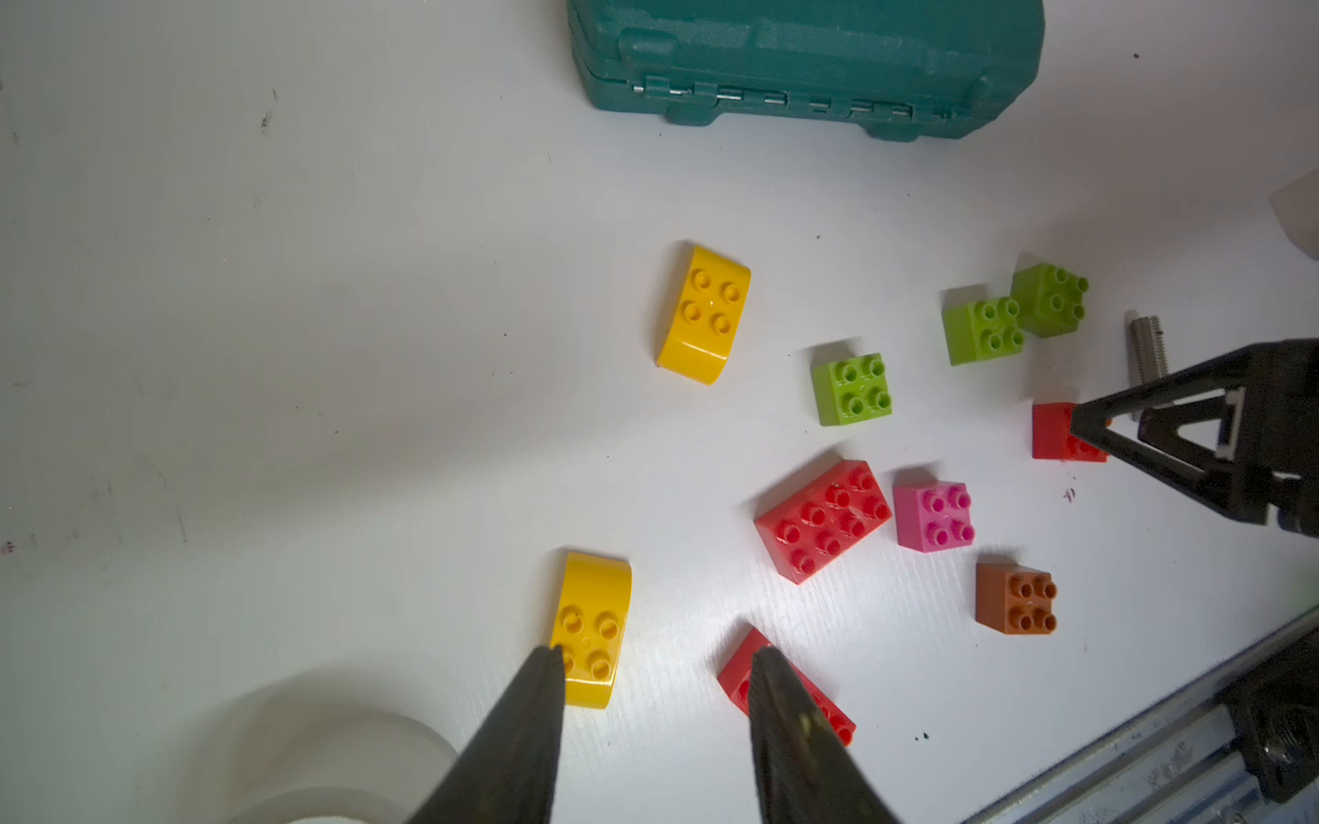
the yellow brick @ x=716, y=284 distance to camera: 9 in
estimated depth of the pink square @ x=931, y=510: 10 in
